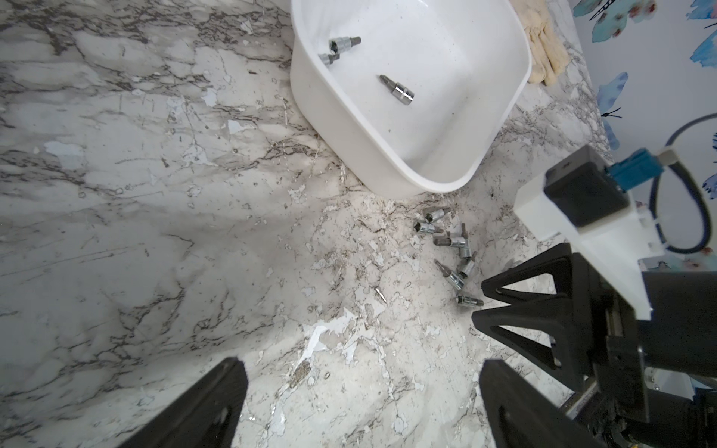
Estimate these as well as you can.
Give the 3D distance separating the shallow white plastic storage box at pixel (388,155) and the surface at (457,406). Measure in centimetres.
21.7
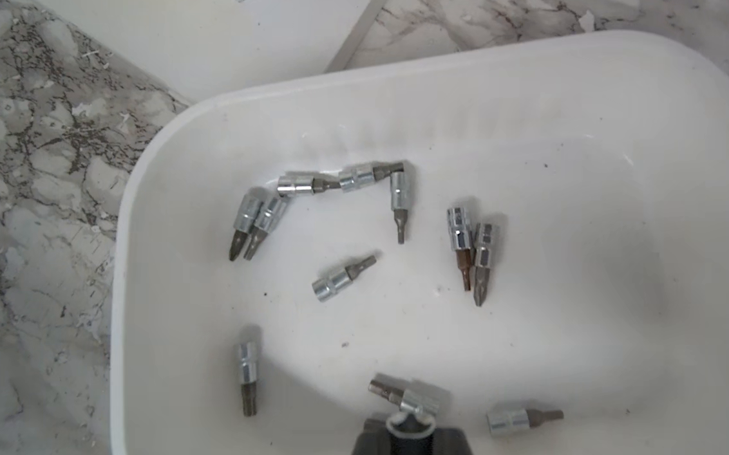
Give the 3D distance separating the surface at (160,448) and the surface at (219,277). Measure in centimetres.
8.1
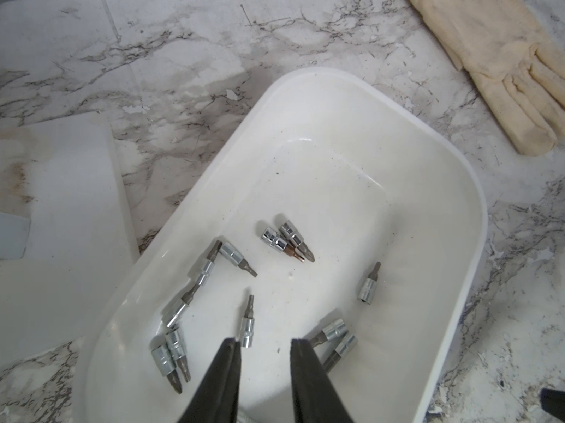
Give the 3D distance separating the cream glove at pixel (509,73) and the surface at (514,364). Measure in centimetres.
27.3
